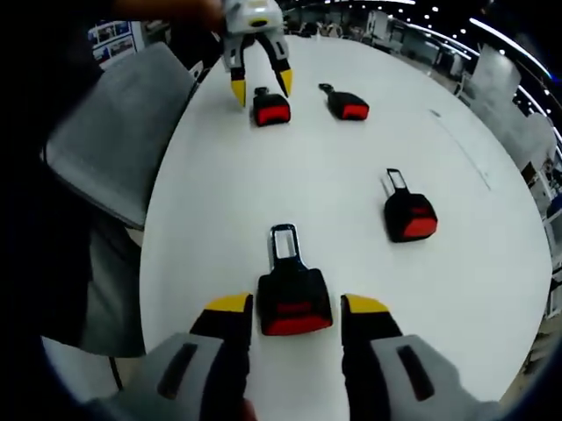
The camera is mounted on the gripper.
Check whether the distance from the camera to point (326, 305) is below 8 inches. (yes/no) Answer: yes
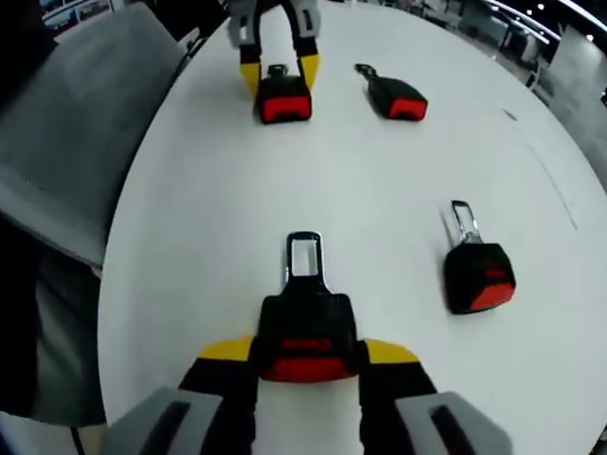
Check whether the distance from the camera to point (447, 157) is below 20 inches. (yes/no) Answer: yes
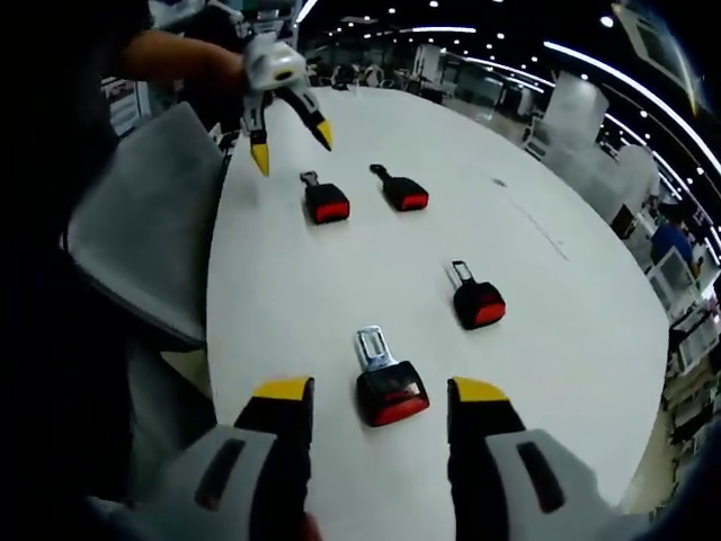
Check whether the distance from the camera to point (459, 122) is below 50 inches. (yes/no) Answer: yes
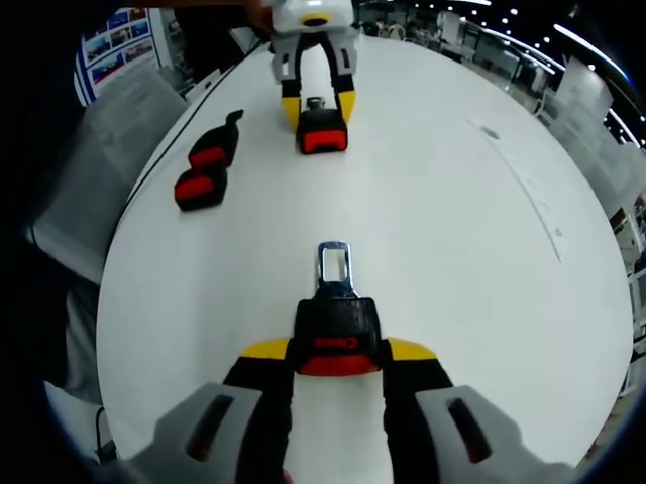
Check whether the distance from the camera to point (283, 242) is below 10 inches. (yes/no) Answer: yes
